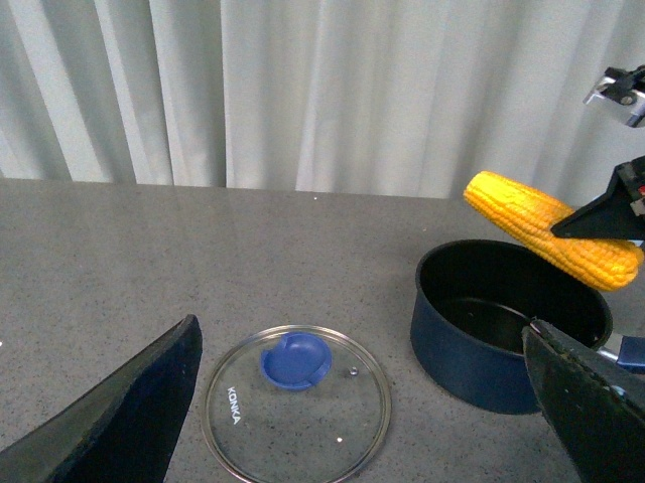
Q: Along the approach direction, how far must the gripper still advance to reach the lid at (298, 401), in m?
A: About 0.162 m along the axis.
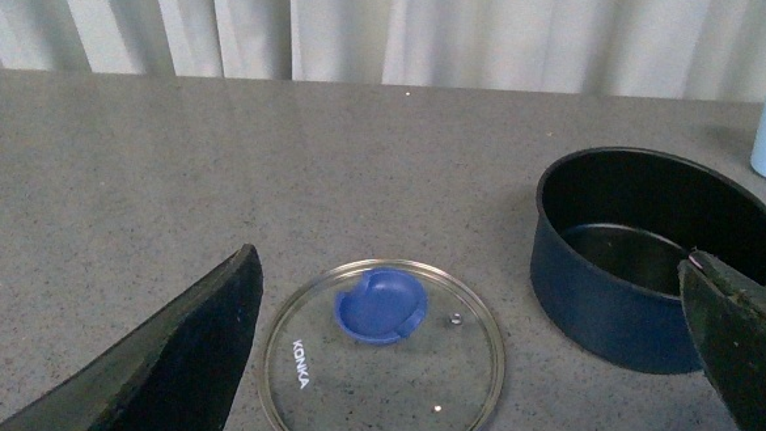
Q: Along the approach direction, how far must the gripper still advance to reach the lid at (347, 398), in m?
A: About 0.131 m along the axis.
